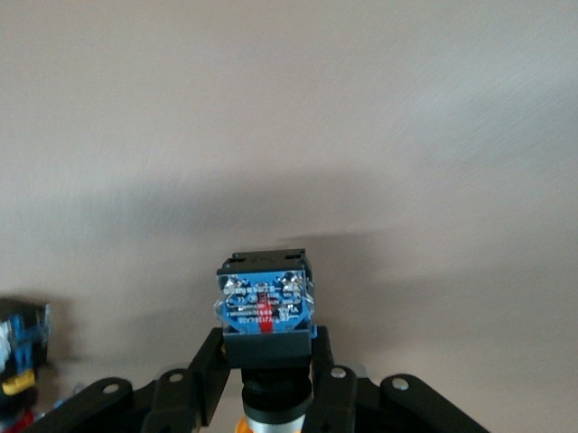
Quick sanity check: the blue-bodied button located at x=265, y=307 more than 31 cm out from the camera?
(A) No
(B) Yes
A
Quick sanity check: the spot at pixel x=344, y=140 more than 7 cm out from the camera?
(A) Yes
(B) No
A
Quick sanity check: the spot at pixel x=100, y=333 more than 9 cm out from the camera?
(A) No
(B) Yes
B
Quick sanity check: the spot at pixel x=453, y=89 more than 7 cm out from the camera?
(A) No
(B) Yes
B
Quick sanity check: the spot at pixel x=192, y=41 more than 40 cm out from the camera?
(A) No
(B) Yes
A
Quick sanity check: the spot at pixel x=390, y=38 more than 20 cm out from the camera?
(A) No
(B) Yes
A
